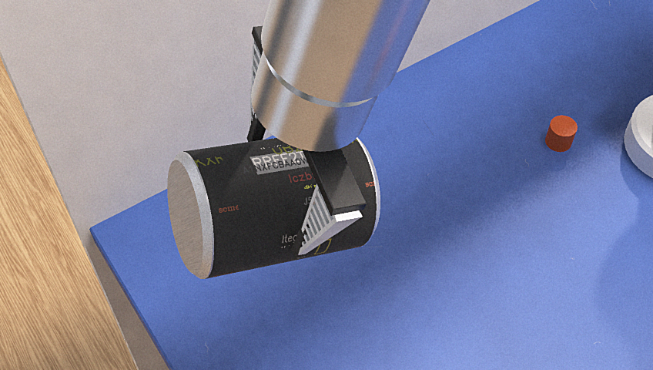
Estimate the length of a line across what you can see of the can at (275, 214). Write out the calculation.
True size ≈ 7.1 cm
Endpoints: (265, 140), (283, 262)
Size in the image = sqrt((283 - 265)^2 + (262 - 140)^2) = 123 px
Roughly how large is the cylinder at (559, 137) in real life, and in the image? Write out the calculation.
True size ≈ 3.6 cm
Endpoints: (555, 150), (566, 116)
Size in the image = sqrt((566 - 555)^2 + (150 - 116)^2) = 36 px
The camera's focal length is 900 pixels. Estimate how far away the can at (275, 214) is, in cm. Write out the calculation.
Distance from the camera = focal length * true size / size in the image = 900 * 7.1 / 123 = 52.0 cm
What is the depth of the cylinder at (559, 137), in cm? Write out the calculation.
Distance from the camera = focal length * true size / size in the image = 900 * 3.6 / 36 = 90.0 cm
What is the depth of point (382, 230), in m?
0.88
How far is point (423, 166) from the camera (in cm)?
92.3
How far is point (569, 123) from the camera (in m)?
0.92
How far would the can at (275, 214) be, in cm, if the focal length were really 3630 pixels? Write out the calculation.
Distance from the camera = focal length * true size / size in the image = 3630 * 7.1 / 123 = 209.5 cm
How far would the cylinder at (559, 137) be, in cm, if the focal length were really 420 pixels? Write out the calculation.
Distance from the camera = focal length * true size / size in the image = 420 * 3.6 / 36 = 42.0 cm
